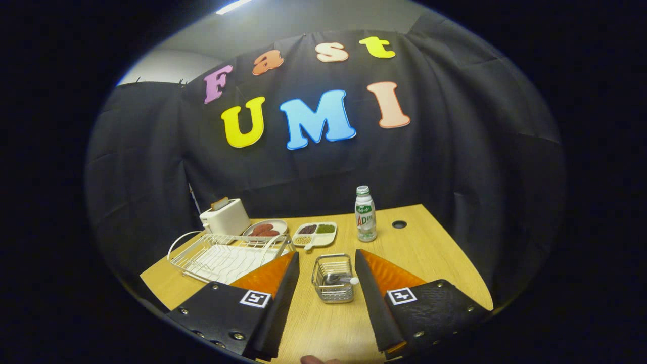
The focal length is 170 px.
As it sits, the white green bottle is 7.6 inches tall.
